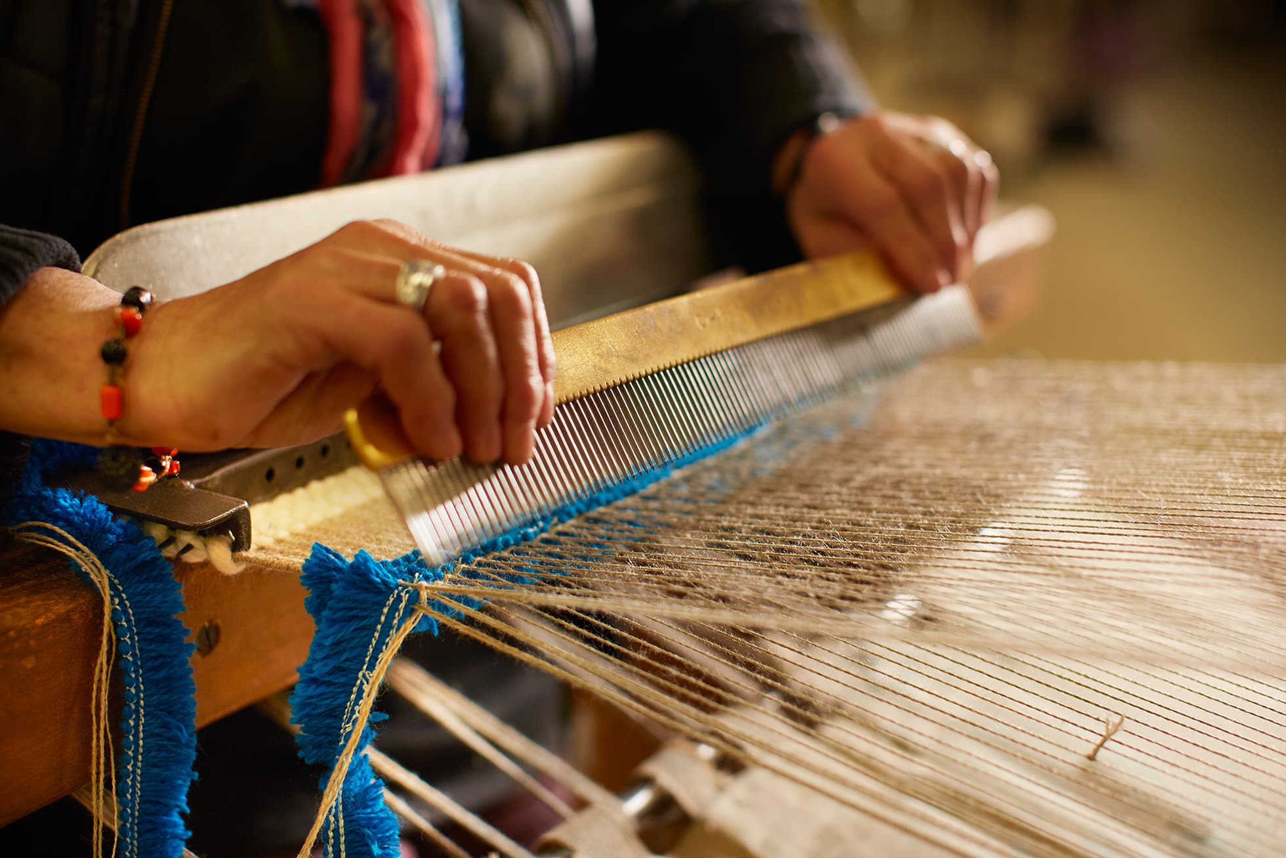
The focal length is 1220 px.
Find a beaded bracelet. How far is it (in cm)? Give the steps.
Pixel: (113, 404)
Edges: (126, 291), (128, 489)
Apparent size = √((128 − 126)² + (489 − 291)²) = 198 px
True size ≈ 6.8 cm
Depth = focal length × true size ÷ apparent size = 1220 × 6.8 ÷ 198 = 41.9 cm
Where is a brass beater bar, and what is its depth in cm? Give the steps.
Pixel: (676, 332)
Edges: (349, 436), (885, 270)
Apparent size = √((885 − 349)² + (436 − 270)²) = 561 px
True size ≈ 23.7 cm
Depth = focal length × true size ÷ apparent size = 1220 × 23.7 ÷ 561 = 51.5 cm
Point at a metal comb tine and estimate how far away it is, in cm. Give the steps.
Pixel: (624, 432)
Edges: (609, 388), (638, 475)
Apparent size = √((638 − 609)² + (475 − 388)²) = 92 px
True size ≈ 3.6 cm
Depth = focal length × true size ÷ apparent size = 1220 × 3.6 ÷ 92 = 47.7 cm
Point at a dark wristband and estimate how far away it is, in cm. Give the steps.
Pixel: (808, 142)
Edges: (782, 197), (834, 111)
Apparent size = √((834 − 782)² + (197 − 111)²) = 100 px
True size ≈ 6.3 cm
Depth = focal length × true size ÷ apparent size = 1220 × 6.3 ÷ 100 = 76.9 cm
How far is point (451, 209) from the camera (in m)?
0.63
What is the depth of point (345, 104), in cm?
61.0
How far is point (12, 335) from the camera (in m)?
0.40
